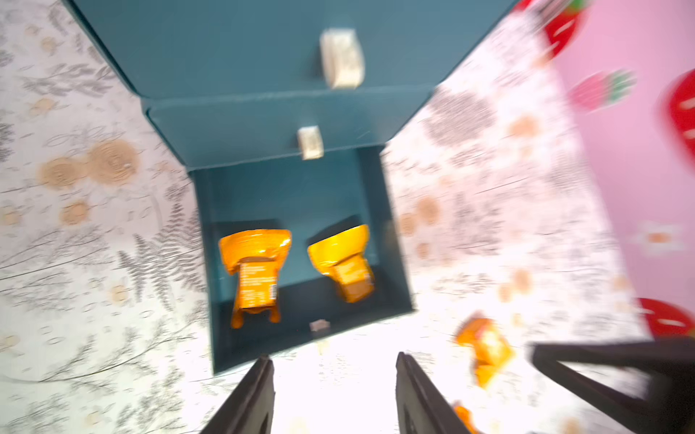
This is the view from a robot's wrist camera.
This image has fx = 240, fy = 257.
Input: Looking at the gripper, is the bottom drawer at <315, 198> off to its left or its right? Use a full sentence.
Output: To line up with the bottom drawer at <315, 198>, the gripper must shift left.
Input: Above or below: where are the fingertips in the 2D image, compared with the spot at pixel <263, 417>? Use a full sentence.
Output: The fingertips appear above the spot at pixel <263, 417> in the 2D image.
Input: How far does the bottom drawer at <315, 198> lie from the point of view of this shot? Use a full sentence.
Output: The distance between the lens and the bottom drawer at <315, 198> is 28.6 centimeters.
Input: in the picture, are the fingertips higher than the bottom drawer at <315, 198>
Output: No.
